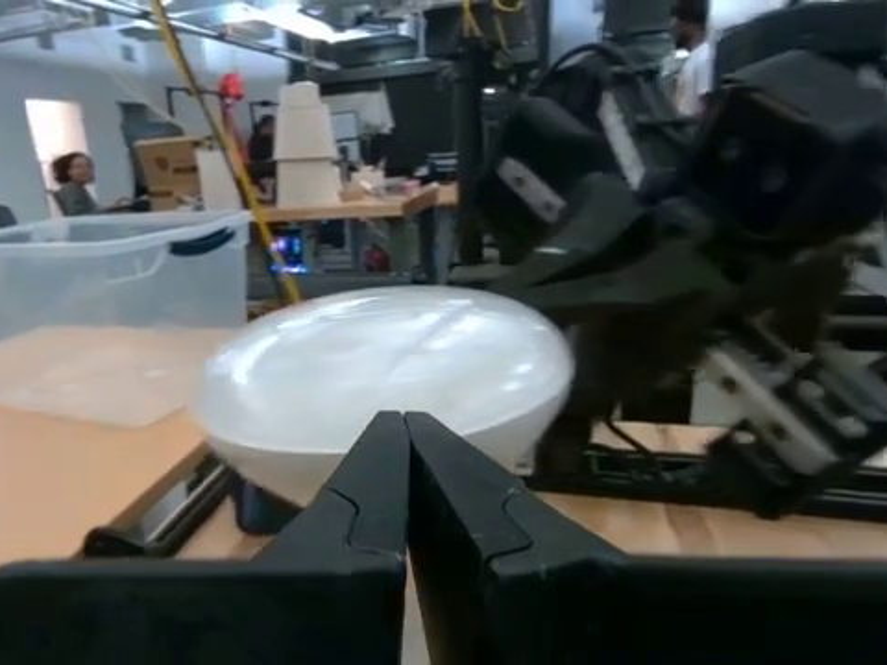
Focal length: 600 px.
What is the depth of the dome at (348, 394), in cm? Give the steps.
Actual span ≈ 9.1 cm
Edge pixels: (199, 416), (574, 363)
Apparent span = √((574 − 199)² + (416 − 363)²) = 379 px
Distance = focal length × actual span ÷ apparent span = 600 × 9.1 ÷ 379 = 14.4 cm
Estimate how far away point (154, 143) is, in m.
2.475
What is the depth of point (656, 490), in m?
0.588
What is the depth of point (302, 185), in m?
2.305
